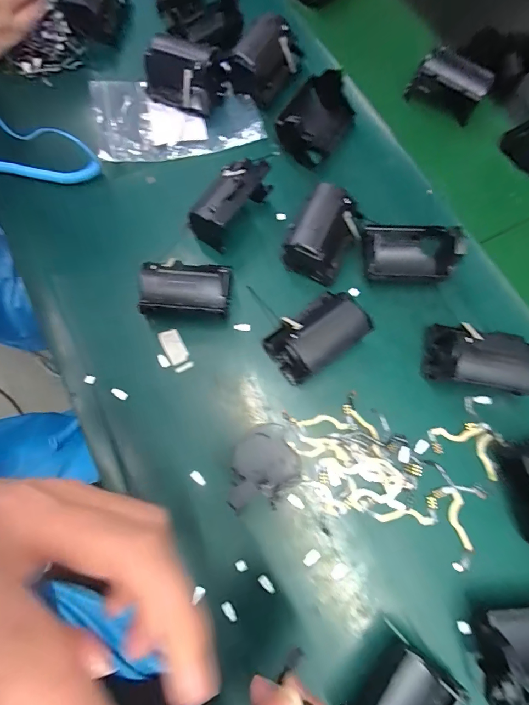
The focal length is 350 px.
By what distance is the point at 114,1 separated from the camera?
384 millimetres

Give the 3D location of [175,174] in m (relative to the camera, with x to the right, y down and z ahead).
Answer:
(-0.085, -0.170, 0.335)

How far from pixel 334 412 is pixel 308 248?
0.419ft

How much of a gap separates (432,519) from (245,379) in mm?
170

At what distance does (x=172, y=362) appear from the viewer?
283 millimetres

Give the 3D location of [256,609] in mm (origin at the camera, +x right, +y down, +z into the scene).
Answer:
(-5, 174, 238)

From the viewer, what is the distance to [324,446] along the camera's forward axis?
266 mm

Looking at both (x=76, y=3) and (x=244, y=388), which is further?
(x=76, y=3)

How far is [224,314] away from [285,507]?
0.157 meters

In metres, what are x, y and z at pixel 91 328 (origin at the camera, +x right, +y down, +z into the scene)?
(-0.142, -0.020, 0.289)

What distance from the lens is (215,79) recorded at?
0.332m

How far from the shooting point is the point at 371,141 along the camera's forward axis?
335 mm

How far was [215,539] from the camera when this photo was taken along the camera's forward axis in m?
0.250

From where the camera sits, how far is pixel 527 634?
230mm

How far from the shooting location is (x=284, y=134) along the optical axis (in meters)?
0.326

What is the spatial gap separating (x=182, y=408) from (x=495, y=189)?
0.360 m

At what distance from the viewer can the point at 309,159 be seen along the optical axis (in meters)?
0.329

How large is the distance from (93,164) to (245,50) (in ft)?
0.568

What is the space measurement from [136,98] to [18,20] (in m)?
0.131

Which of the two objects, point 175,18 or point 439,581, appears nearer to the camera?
point 439,581
